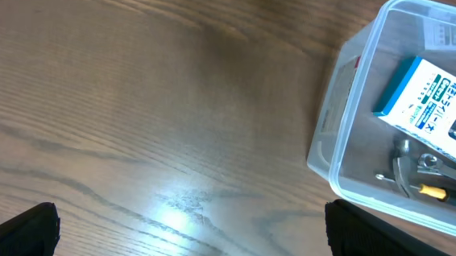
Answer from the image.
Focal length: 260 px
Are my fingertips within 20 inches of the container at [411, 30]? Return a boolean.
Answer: true
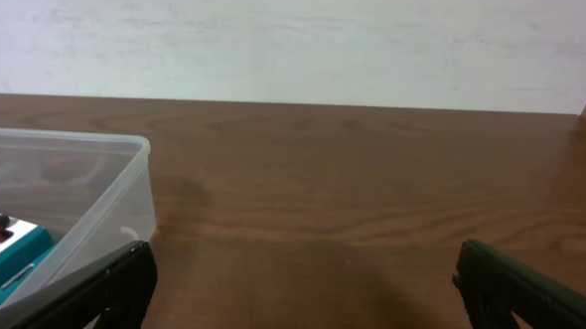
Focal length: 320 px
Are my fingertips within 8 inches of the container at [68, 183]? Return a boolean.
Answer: false
